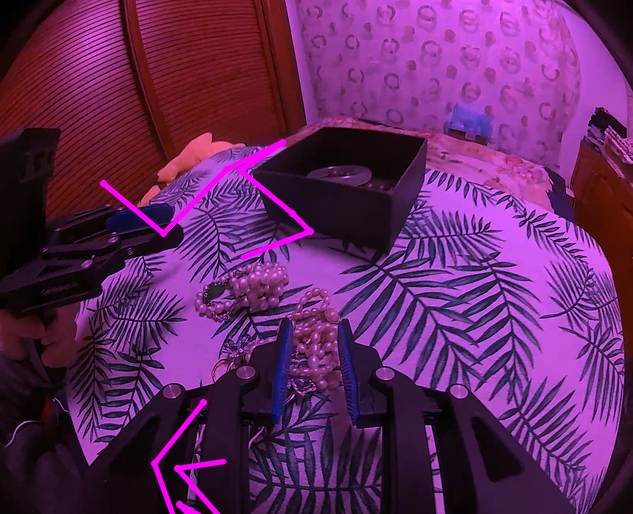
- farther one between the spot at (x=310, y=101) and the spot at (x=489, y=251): spot at (x=310, y=101)
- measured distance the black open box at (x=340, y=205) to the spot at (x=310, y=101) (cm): 238
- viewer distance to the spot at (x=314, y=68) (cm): 168
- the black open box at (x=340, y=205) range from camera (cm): 18
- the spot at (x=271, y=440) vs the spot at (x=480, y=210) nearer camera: spot at (x=271, y=440)
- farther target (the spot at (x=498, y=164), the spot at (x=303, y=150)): spot at (x=498, y=164)
